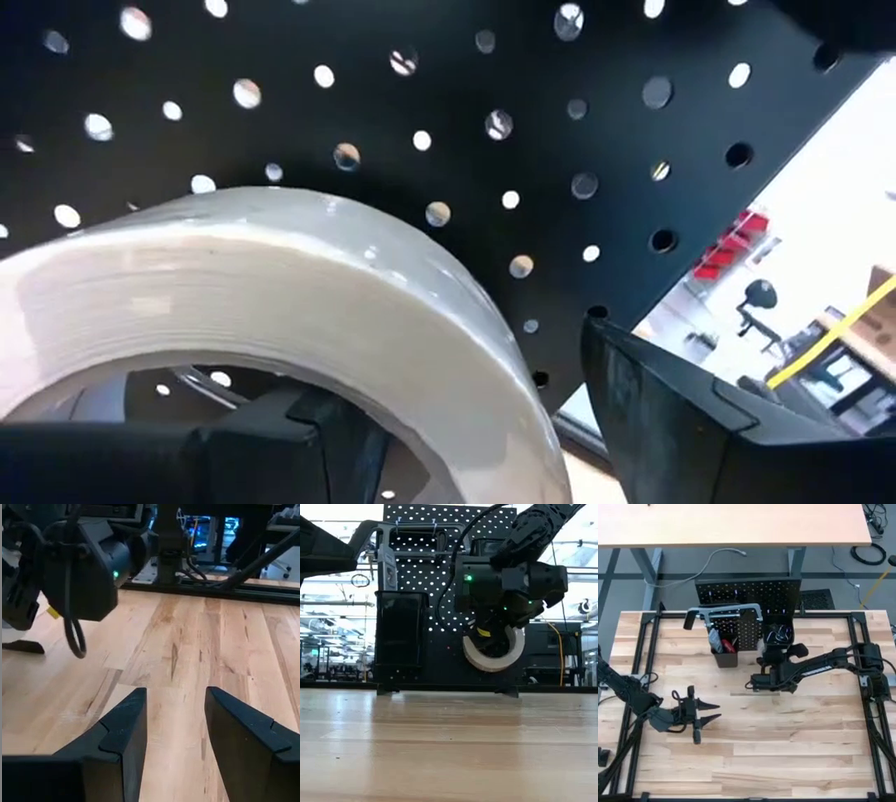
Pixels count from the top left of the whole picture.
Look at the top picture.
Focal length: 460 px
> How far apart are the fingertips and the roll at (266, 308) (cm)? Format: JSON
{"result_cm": 6.0}
